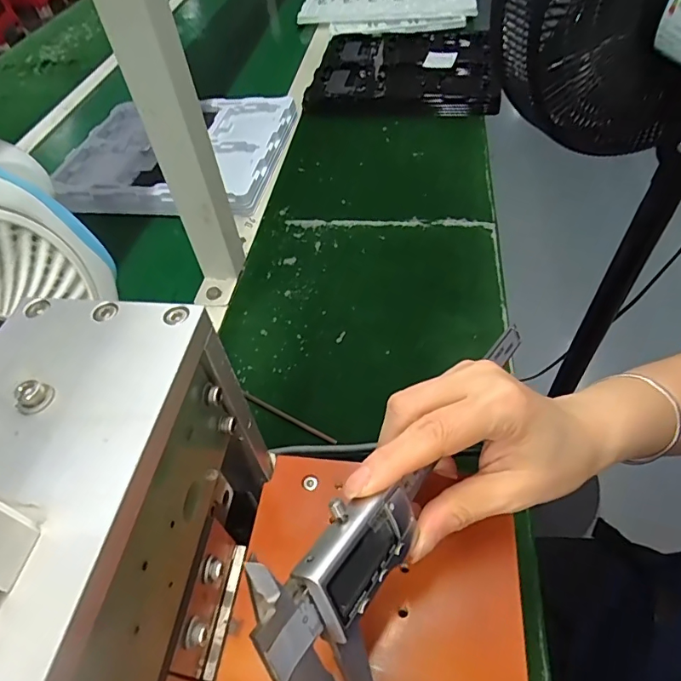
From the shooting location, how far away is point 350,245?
575 mm

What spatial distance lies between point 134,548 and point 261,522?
0.388ft

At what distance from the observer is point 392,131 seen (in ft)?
2.410

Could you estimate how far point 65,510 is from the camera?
0.138 metres

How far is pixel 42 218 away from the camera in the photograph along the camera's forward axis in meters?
0.354

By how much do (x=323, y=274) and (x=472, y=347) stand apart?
0.186 metres

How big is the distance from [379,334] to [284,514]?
25.4 centimetres

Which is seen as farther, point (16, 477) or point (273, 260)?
point (273, 260)

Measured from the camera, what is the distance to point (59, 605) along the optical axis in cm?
12.2

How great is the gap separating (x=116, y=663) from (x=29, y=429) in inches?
3.08

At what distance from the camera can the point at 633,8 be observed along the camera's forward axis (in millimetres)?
512

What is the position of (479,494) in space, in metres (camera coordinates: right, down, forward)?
(0.063, 0.070, 0.217)

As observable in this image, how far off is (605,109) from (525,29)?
0.453ft

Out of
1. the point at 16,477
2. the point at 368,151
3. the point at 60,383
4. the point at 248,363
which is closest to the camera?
the point at 16,477

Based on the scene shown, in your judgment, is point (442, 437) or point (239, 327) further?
point (239, 327)

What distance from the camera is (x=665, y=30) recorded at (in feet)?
1.444

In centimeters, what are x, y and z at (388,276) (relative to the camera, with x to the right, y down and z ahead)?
(5.4, -7.3, 54.2)

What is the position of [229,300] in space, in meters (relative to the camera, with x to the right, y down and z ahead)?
(-0.124, -0.044, 0.533)

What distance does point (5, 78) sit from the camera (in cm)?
100.1

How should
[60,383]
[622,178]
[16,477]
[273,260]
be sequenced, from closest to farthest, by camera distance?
[16,477]
[60,383]
[273,260]
[622,178]

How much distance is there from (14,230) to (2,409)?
0.227 meters

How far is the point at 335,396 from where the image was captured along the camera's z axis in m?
0.440
